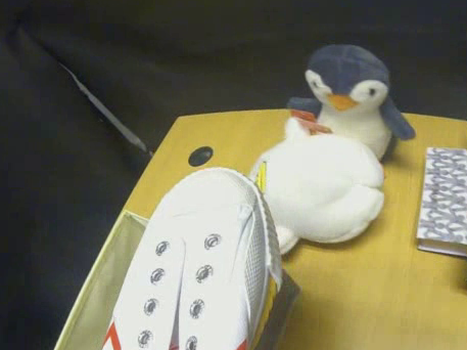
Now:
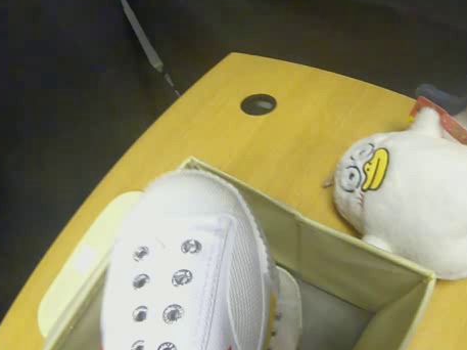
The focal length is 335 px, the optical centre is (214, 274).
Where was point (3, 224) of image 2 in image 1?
[43, 294]
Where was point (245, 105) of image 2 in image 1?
[192, 159]
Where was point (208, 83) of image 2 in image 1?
[165, 148]
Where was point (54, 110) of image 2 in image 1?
[60, 195]
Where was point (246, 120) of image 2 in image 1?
[193, 171]
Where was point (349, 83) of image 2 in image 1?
[264, 116]
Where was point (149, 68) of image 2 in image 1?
[126, 144]
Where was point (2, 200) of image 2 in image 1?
[37, 274]
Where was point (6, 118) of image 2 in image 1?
[23, 208]
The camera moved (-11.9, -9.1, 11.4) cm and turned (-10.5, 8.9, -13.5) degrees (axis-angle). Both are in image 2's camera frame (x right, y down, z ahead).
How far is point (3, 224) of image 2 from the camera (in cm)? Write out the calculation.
In image 1: (43, 294)
Lens distortion: too large to triangulate
Depth ≈ 75.7 cm
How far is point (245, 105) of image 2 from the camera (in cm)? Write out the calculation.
In image 1: (192, 159)
Lens distortion: too large to triangulate
Depth ≈ 48.7 cm
